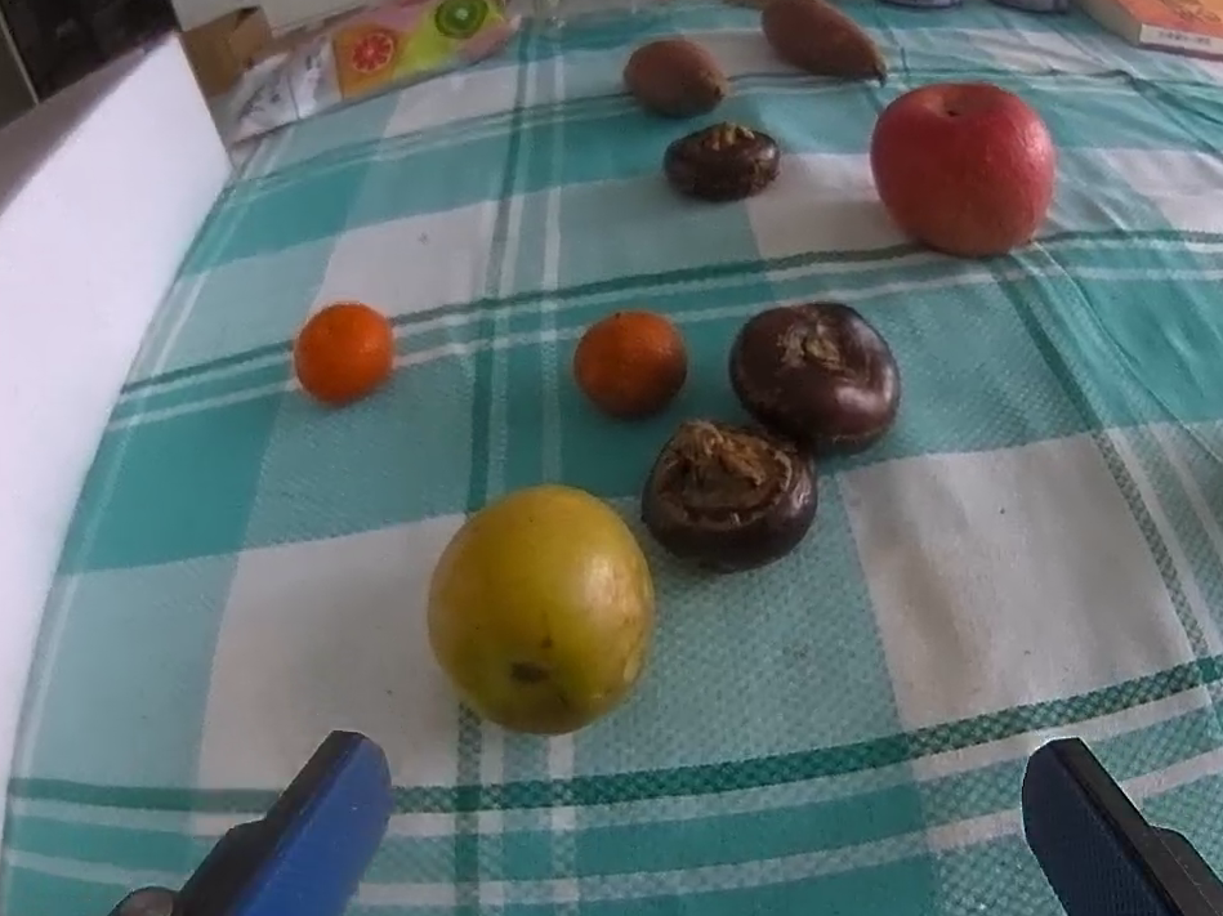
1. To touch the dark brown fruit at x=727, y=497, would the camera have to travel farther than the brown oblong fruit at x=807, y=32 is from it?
No.
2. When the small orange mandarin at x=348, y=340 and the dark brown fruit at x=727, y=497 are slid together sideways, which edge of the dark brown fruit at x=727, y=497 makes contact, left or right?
Left.
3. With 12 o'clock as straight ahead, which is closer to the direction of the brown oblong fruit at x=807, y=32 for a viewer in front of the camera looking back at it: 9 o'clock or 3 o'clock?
9 o'clock.
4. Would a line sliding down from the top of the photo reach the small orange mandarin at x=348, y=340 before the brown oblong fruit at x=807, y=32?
No.
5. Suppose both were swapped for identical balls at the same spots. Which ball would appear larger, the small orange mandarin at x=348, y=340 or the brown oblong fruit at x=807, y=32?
The small orange mandarin.
